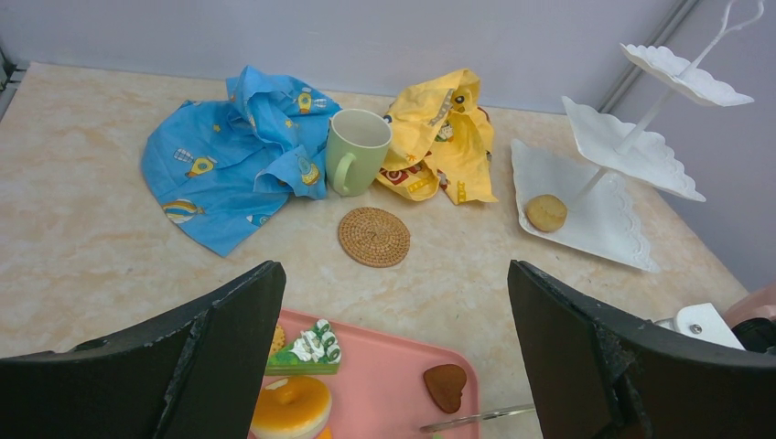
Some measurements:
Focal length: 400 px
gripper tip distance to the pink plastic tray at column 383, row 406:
0.29 m
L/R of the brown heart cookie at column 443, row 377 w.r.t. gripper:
right
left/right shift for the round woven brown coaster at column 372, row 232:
left by 0.03 m
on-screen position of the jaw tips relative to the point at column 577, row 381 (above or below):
above
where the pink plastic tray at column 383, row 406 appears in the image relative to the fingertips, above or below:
below
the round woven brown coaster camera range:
0.53 m
